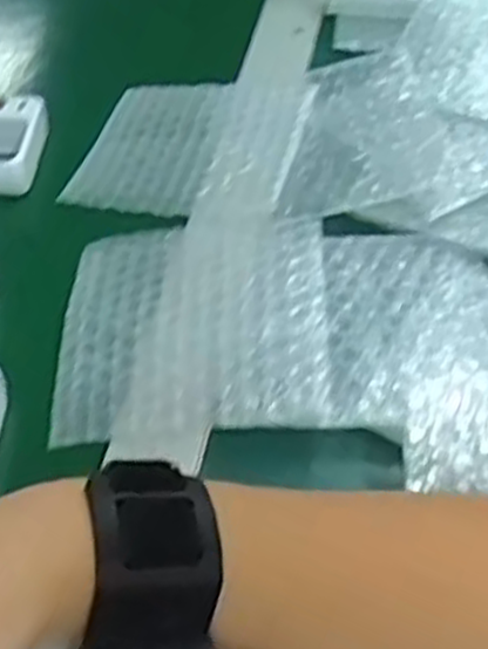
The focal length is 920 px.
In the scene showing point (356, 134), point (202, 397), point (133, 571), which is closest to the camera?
point (133, 571)

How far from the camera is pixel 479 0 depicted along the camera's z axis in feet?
1.890

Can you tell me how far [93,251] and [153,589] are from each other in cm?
25.8

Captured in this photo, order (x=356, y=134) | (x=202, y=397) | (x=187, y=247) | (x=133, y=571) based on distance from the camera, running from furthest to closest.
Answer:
(x=356, y=134), (x=187, y=247), (x=202, y=397), (x=133, y=571)

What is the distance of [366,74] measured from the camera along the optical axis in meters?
0.546

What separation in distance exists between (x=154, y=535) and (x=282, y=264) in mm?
217

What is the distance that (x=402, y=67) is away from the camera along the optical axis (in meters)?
0.537

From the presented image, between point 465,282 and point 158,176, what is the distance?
0.170 m

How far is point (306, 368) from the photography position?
0.400 metres

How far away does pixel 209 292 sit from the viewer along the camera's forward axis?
1.430 ft

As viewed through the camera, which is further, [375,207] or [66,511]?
[375,207]

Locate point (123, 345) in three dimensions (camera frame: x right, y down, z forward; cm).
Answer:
(-5.6, 0.9, 42.6)

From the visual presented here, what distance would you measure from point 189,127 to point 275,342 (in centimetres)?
17.5

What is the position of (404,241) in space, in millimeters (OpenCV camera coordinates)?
(80, -42, 471)

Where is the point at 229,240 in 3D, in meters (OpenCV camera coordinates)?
(-0.008, -0.043, 0.465)

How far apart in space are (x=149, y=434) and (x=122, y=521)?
0.155 metres

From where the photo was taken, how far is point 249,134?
512 mm

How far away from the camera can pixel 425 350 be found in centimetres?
42.3

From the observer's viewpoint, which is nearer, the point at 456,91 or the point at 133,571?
the point at 133,571

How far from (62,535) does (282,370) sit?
0.173 meters

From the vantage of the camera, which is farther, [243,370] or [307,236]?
[307,236]

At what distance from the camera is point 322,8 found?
614mm

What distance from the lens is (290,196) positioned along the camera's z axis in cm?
48.5
